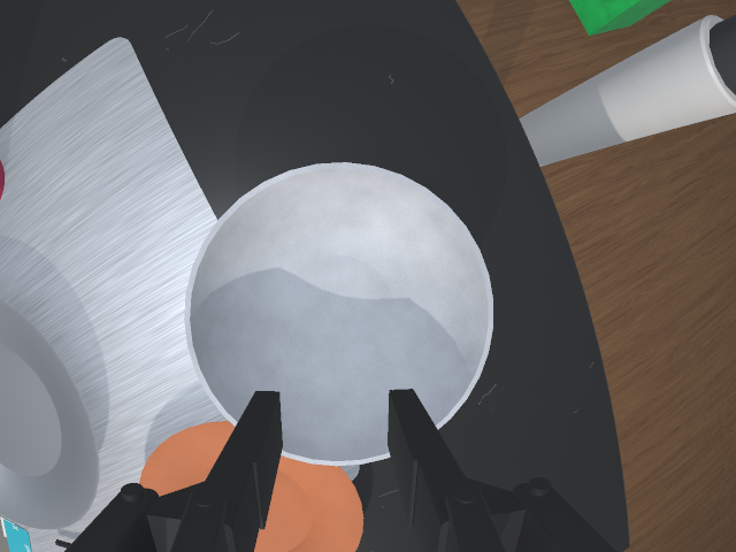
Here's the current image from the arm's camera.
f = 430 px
What's the camera depth reading for the bowl seen at (338, 307)? I need it in centimetres.
Answer:
25 cm
how far away is the card seen at (7, 534) from the camera in this shot
I need it in centimetres.
Answer:
24 cm
How far is the card seen at (7, 534) to the point at (515, 406)? I need it in centimetres.
Answer:
46 cm
Estimate the depth separation of the point at (658, 253) relative to the point at (515, 406). I need it in centimetres.
Answer:
102 cm
how far away is the point at (291, 484) from the camera in this shot
I need it in centimetres.
Answer:
25 cm
Estimate how far the point at (694, 422) lies from the bowl seen at (338, 307) in the physical scene. I need it in centimetres.
Answer:
195 cm
